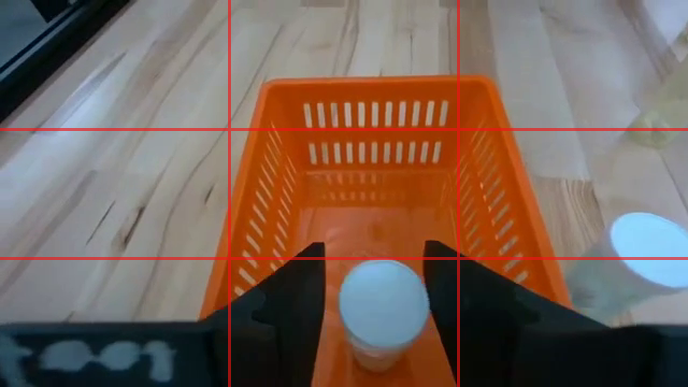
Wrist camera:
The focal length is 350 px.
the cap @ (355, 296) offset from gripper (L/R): 0.8 centimetres left
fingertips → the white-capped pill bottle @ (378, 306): 2.8 centimetres
